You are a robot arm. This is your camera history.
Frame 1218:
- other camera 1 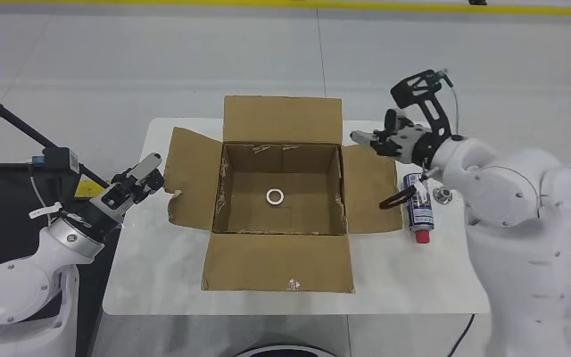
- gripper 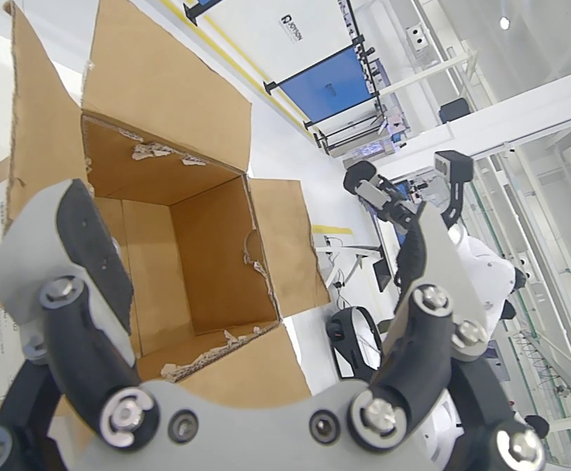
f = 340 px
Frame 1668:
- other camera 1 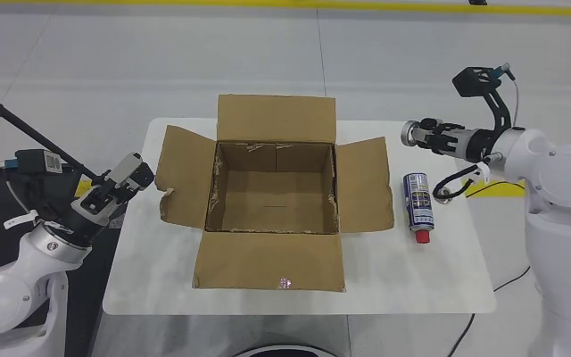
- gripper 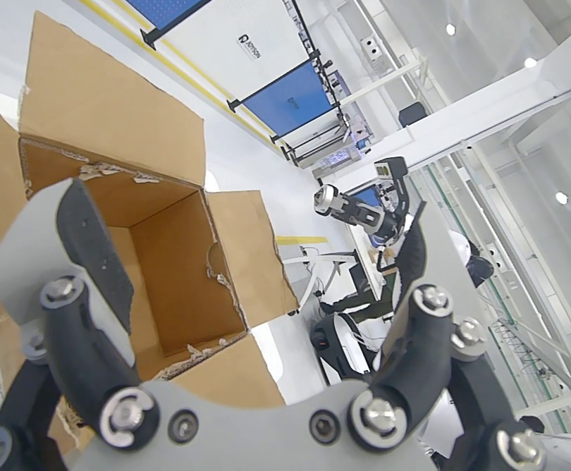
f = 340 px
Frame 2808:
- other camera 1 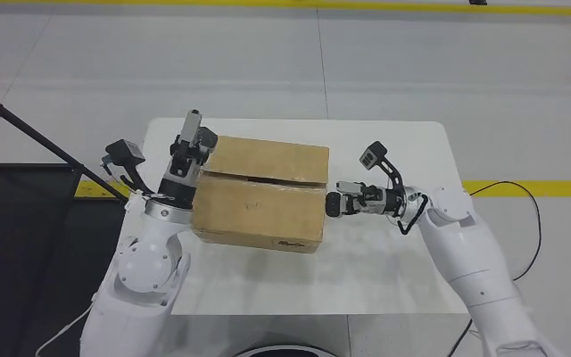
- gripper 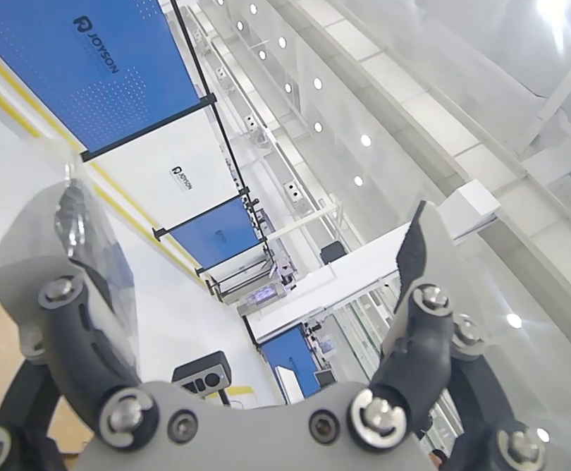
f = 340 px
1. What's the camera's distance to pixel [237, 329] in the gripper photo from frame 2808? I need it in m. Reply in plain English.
It's 5.70 m away.
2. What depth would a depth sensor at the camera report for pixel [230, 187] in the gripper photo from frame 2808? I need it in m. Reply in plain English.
That's 3.37 m.
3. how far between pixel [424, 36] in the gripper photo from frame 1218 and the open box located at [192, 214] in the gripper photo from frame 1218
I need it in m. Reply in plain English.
I get 7.32 m.
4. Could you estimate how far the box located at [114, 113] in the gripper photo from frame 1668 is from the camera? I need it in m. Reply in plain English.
About 0.35 m.
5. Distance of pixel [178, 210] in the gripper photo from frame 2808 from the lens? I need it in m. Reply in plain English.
Its depth is about 3.35 m.
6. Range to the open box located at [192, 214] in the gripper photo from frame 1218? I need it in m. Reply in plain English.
The depth is 0.57 m.
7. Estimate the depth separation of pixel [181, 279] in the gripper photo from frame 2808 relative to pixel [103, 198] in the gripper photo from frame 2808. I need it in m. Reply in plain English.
1.36 m, approximately.
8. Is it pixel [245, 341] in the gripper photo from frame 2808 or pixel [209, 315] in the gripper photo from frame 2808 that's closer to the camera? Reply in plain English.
Pixel [209, 315] in the gripper photo from frame 2808 is nearer.
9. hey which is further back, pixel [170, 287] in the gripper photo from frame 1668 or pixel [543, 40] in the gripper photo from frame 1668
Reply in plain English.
Pixel [543, 40] in the gripper photo from frame 1668 sits farther back.
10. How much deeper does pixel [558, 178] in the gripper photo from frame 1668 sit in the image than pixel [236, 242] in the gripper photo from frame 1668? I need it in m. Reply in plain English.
6.15 m farther.
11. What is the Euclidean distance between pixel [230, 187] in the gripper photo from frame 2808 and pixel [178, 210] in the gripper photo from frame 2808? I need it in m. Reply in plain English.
My estimate is 0.58 m.
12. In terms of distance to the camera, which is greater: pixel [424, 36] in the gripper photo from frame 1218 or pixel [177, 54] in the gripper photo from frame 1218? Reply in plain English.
Farther: pixel [424, 36] in the gripper photo from frame 1218
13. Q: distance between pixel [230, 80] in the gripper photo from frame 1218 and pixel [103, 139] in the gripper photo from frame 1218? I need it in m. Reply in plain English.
About 2.77 m, straight-line.
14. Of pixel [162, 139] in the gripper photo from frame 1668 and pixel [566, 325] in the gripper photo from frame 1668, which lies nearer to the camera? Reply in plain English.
pixel [162, 139] in the gripper photo from frame 1668
